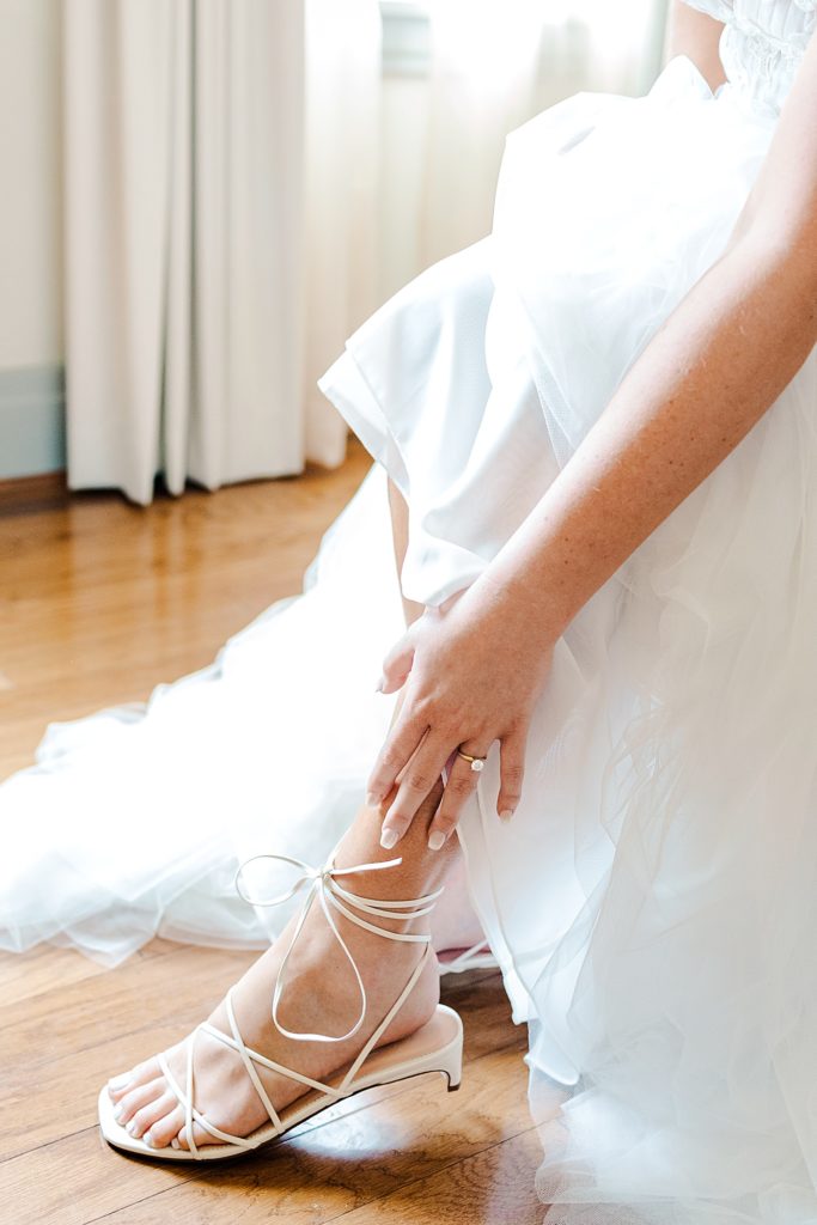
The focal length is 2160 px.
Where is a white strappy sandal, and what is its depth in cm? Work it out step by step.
Location: (345, 1083)
Edge pixels: (158, 1159), (440, 891)
Apparent span = sqrt((440 - 158)^2 + (1159 - 891)^2) = 389 px
True span: about 25.0 cm
Distance from the camera = focal length * true span / apparent span = 2160 * 25.0 / 389 = 138.8 cm
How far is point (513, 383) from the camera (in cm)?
132.1
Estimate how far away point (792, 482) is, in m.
1.28
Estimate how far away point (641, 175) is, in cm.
138.0
